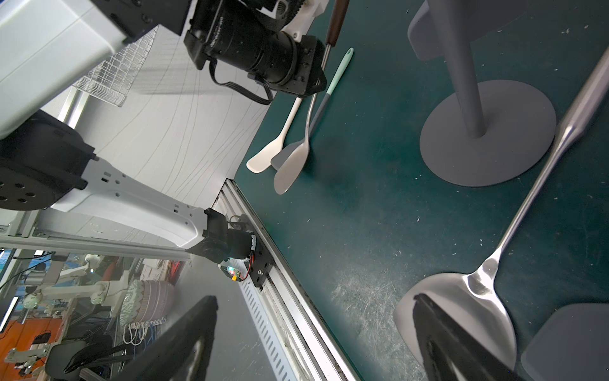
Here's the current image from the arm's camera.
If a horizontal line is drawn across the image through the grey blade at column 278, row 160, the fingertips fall below it.
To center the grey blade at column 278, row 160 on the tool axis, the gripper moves 85 mm left and 92 mm down.
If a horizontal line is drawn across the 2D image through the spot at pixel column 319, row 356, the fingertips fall above it.
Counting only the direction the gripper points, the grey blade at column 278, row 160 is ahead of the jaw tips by 422 mm.
